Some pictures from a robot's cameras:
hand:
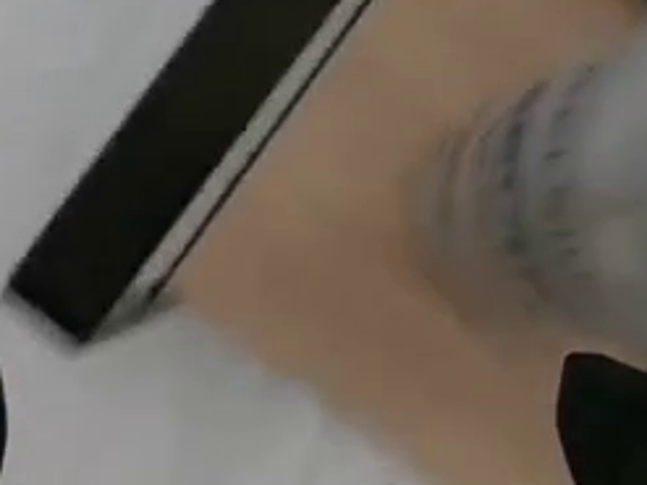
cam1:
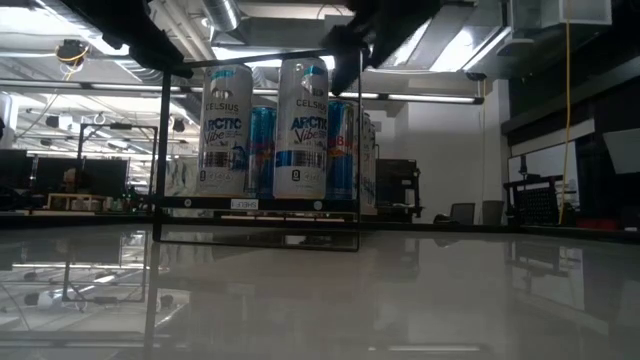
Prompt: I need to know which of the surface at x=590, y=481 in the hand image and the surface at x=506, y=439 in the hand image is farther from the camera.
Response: The surface at x=506, y=439 in the hand image.

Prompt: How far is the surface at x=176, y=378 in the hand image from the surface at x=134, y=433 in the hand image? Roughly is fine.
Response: 2 cm.

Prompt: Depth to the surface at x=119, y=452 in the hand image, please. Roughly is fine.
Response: 26 cm.

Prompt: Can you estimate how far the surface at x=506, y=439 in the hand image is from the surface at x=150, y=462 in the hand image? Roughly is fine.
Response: 11 cm.

